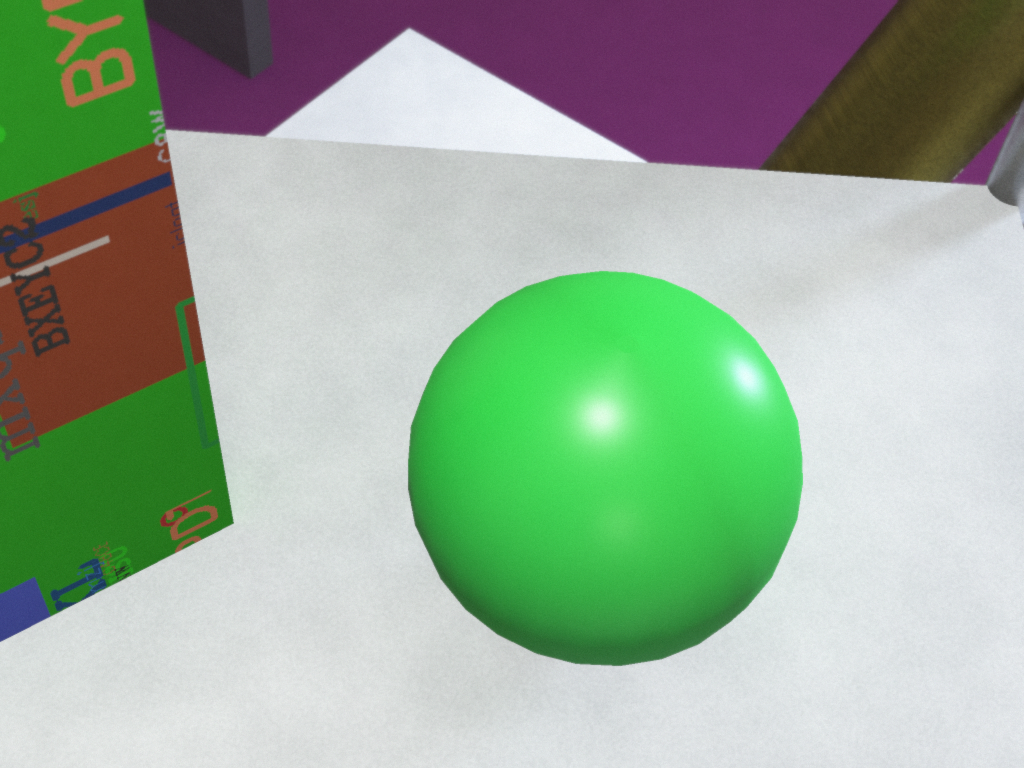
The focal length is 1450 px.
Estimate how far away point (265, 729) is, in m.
0.273
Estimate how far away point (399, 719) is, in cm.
27.6
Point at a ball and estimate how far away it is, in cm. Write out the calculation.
Pixel: (605, 468)
Edges: (408, 468), (802, 468)
Apparent span = 802 - 408 = 394 px
Physical span ~ 6.9 cm
Distance = focal length * physical span / apparent span = 1450 * 6.9 / 394 = 25.4 cm
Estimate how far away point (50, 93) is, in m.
0.196
